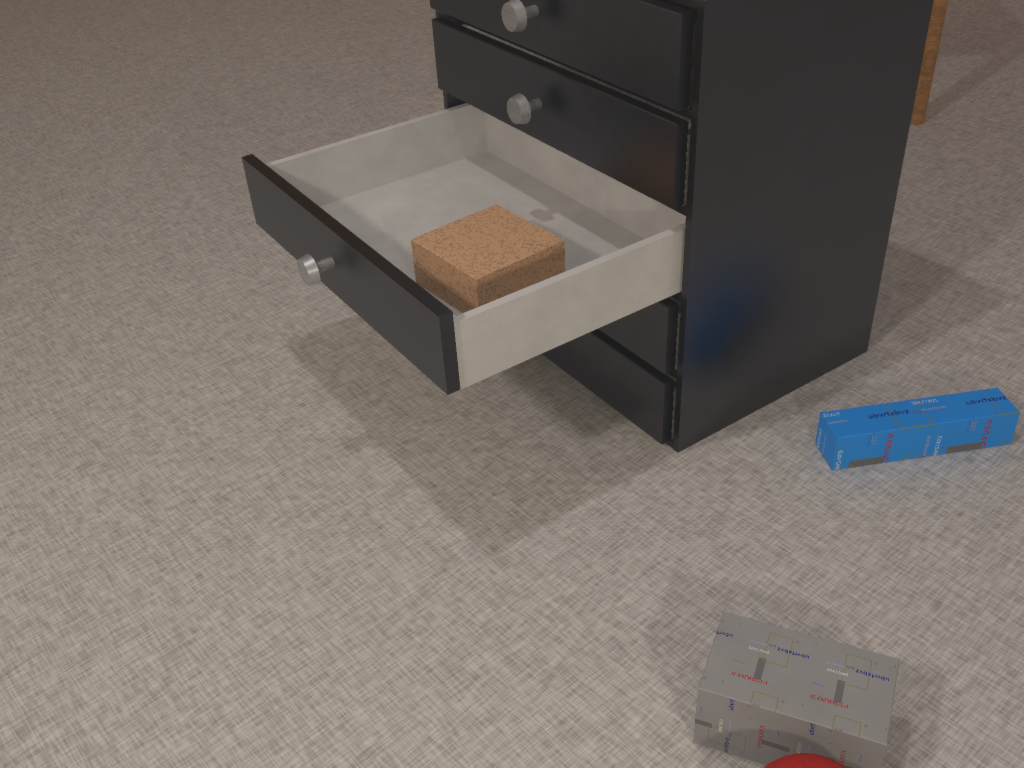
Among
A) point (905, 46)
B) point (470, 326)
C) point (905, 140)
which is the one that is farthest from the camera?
point (905, 140)

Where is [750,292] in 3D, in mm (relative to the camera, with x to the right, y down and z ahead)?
(219, -84, 939)

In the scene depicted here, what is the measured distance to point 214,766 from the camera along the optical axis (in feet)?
2.434

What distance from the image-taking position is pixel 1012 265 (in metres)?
1.242

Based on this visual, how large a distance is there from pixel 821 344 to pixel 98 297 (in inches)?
34.61

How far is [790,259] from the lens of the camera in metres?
0.951

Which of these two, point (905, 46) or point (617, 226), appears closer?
point (905, 46)

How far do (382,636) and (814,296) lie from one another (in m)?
0.526

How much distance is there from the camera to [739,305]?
939mm

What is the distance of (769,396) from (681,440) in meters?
0.120

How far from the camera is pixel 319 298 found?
4.142ft

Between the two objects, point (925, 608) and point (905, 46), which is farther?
point (905, 46)

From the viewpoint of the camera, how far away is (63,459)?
3.394 ft

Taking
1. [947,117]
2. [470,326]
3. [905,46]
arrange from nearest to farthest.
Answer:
[470,326] < [905,46] < [947,117]

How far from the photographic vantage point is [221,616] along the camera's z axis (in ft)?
2.809

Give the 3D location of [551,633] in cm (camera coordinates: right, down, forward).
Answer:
(3.2, 20.1, 82.4)

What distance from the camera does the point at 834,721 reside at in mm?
673

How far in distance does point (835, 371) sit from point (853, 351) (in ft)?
0.106

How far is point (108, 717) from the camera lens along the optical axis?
0.781 m

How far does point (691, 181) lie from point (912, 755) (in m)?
0.460

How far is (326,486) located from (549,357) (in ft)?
0.939

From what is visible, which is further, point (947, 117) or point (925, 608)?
point (947, 117)

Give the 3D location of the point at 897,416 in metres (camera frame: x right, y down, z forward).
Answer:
(0.362, 0.031, 0.958)
